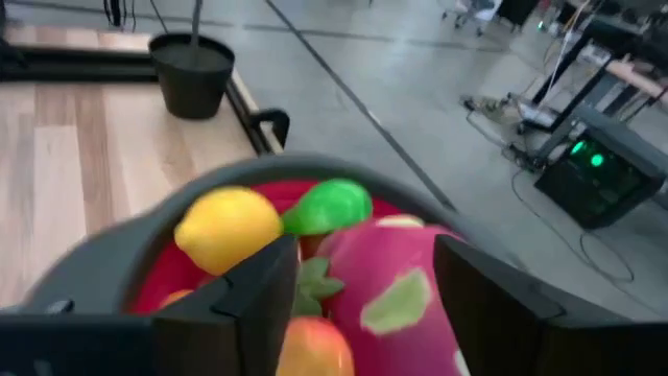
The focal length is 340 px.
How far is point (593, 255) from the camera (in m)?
2.103
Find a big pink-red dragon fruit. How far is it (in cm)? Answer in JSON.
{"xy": [391, 287], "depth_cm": 12.9}
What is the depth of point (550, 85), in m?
3.216
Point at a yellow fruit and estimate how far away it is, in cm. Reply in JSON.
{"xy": [227, 227], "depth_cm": 15.5}
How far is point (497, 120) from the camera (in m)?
3.103
